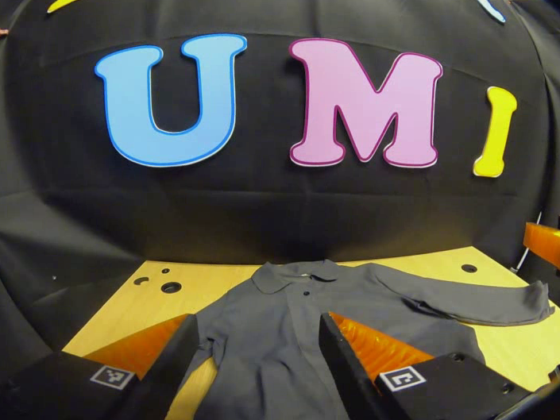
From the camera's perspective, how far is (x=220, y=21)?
1.232ft

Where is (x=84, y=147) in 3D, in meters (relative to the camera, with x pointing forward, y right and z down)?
(0.463, -0.467, -0.171)

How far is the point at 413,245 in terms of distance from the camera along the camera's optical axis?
0.673 metres

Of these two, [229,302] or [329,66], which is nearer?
[329,66]

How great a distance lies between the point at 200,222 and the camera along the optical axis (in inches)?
23.24

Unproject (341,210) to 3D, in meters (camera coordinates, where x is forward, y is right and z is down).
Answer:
(0.592, 0.146, 0.003)

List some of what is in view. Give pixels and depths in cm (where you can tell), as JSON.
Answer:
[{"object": "wooden table", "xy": [515, 350]}, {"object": "grey collared garment", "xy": [269, 358], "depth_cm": 34.4}, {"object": "black cloth wall", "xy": [261, 215], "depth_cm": 58.7}]

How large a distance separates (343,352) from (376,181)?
1.688 feet

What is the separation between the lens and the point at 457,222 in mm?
646

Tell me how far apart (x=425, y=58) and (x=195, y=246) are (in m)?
0.784

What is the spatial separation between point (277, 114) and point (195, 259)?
469mm

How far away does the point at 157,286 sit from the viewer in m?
0.556

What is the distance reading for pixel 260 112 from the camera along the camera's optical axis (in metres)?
0.470

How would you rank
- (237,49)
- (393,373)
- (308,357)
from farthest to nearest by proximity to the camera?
(237,49) → (308,357) → (393,373)

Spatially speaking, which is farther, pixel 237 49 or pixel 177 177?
pixel 177 177

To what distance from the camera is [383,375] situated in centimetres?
7.7

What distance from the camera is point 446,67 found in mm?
424

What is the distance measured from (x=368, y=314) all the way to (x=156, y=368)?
47.1cm
